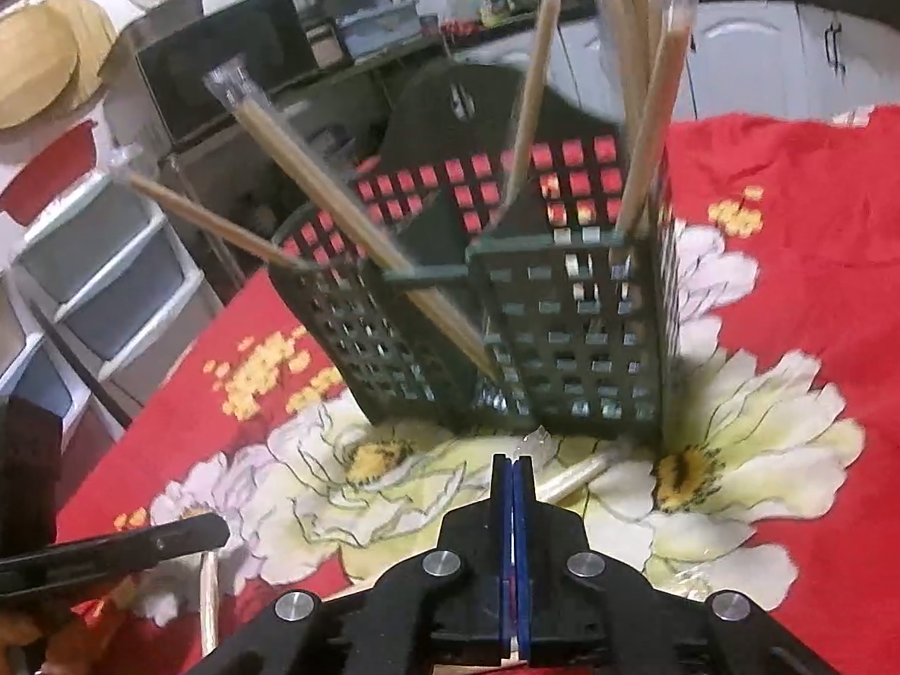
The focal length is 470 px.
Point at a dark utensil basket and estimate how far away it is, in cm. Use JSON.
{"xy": [572, 304], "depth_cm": 15.7}
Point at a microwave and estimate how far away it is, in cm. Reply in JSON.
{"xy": [162, 105], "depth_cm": 67.9}
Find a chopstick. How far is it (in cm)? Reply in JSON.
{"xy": [524, 132], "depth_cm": 17.8}
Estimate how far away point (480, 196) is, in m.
0.220
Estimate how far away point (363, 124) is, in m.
1.662
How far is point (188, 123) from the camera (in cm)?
73.9
